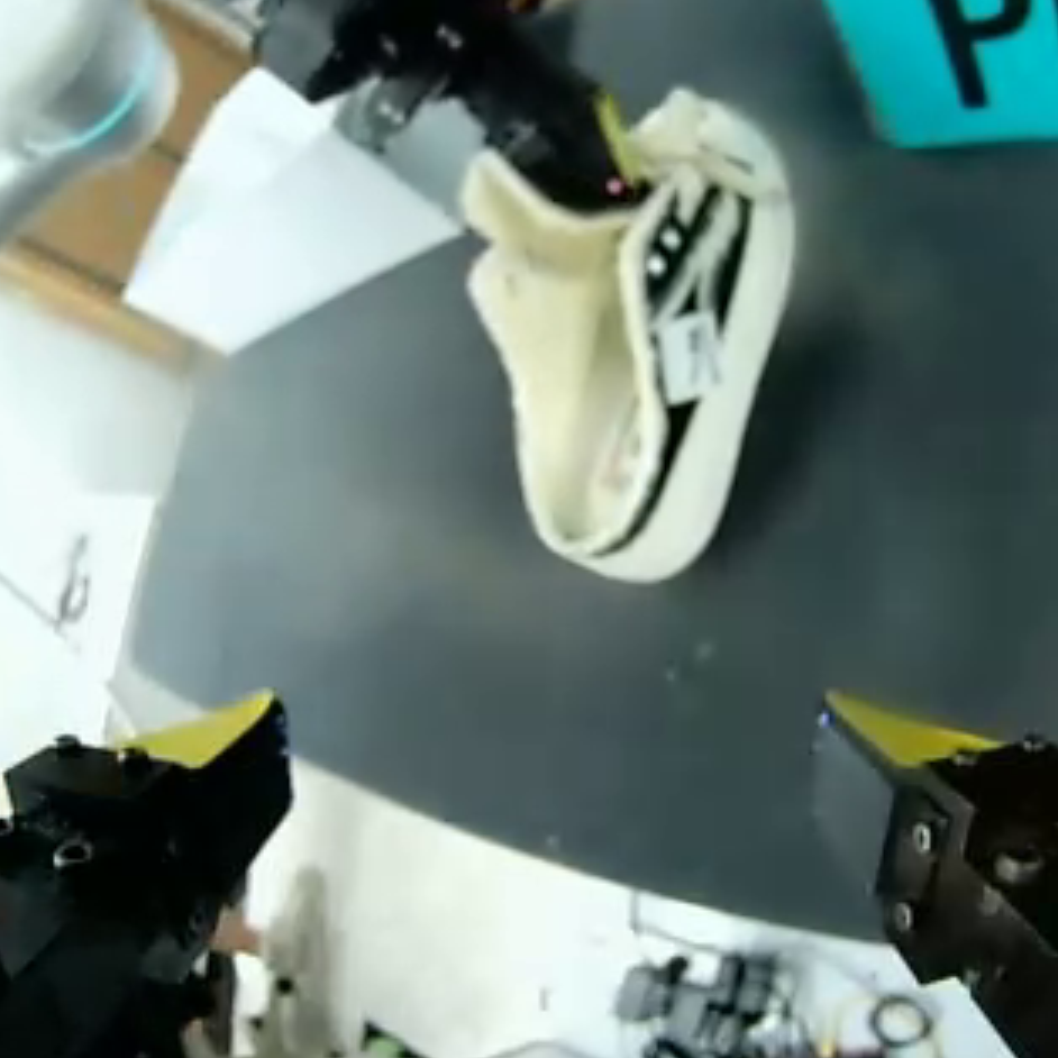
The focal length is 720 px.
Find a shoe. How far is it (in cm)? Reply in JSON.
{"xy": [638, 355], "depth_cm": 27.5}
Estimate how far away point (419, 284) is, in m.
0.540
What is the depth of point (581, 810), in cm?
30.2
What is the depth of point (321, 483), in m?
0.524
